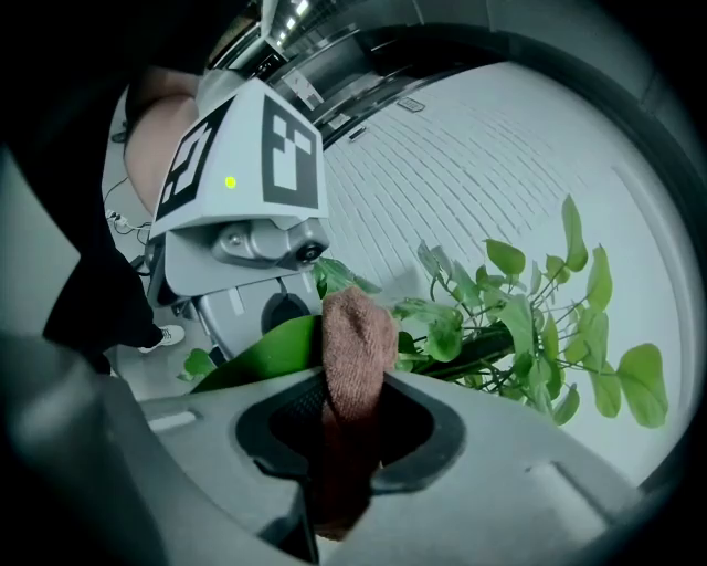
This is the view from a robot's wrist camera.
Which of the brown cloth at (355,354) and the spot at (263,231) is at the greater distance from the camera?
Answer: The spot at (263,231)
